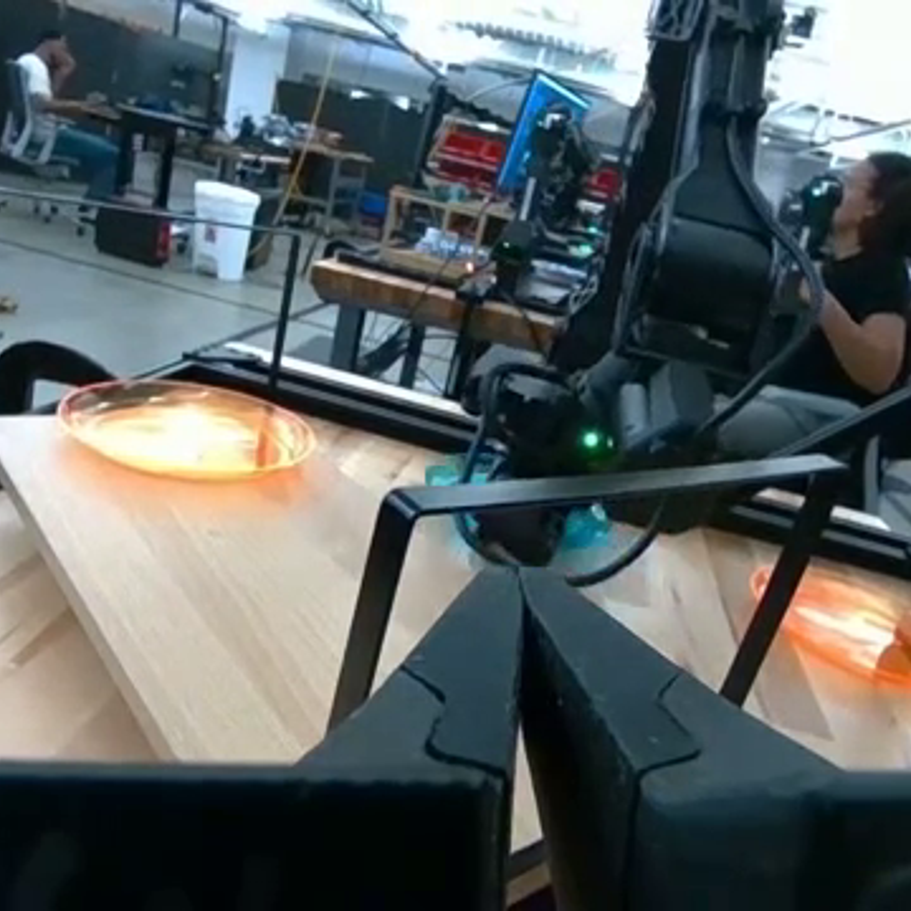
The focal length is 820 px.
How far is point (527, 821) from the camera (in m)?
0.286
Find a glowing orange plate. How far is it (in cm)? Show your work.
Location: (196, 431)
Edge pixels: (58, 413), (312, 447)
Size in pixels = sqrt((312 - 58)**2 + (447 - 413)**2) = 256 px
True size ~ 16.7 cm
Distance = focal length * true size / size in pixels = 820 * 16.7 / 256 = 53.5 cm
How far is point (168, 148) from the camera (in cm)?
461.6
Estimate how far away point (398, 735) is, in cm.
6.2
